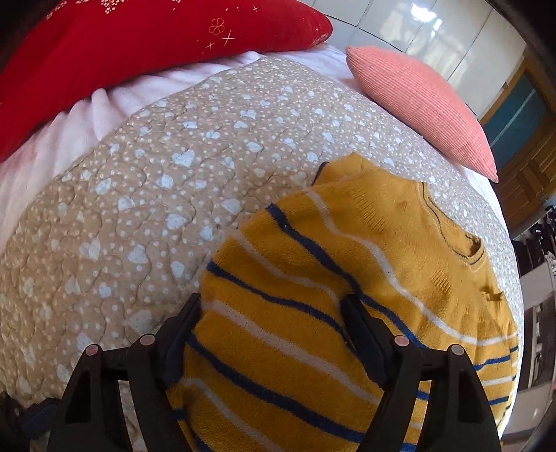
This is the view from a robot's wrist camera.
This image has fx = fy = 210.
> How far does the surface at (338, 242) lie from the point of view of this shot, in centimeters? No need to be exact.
about 10cm
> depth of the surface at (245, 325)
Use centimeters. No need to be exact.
about 8cm
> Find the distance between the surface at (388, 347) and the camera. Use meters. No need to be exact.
about 0.06m
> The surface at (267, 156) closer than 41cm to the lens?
yes
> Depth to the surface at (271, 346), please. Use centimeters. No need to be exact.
about 8cm
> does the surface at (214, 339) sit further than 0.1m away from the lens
no
